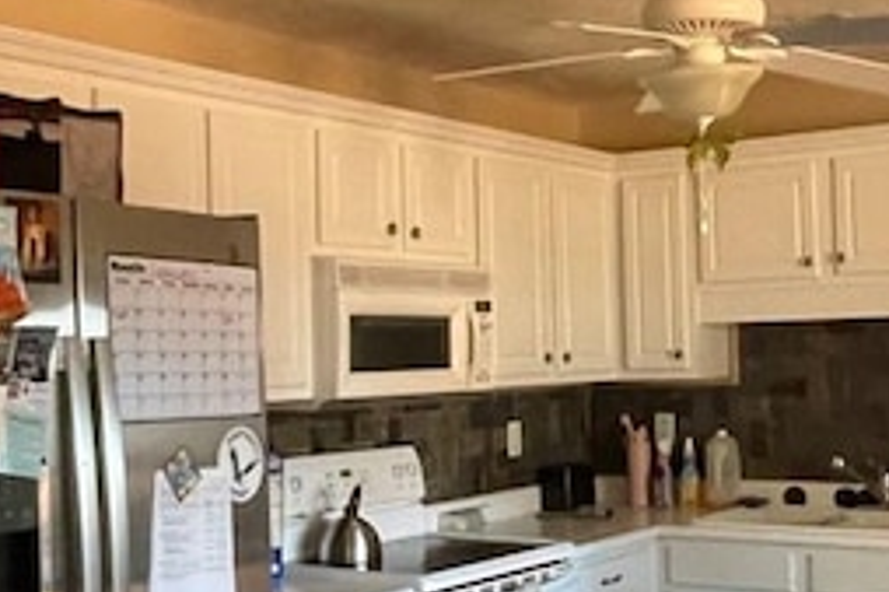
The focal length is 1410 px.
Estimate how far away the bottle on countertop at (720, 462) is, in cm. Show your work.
Opposite edges: (723, 427), (723, 506)
Actual size ≈ 29.4 cm
Apparent size = 506 - 427 = 79 px
Depth = focal length × actual size / apparent size = 1410 × 29.4 / 79 = 524.7 cm
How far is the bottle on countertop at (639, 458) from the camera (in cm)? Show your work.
Opposite edges: (636, 417), (642, 513)
Actual size ≈ 35.1 cm
Apparent size = √((642 - 636)² + (513 - 417)²) = 96 px
Depth = focal length × actual size / apparent size = 1410 × 35.1 / 96 = 515.5 cm
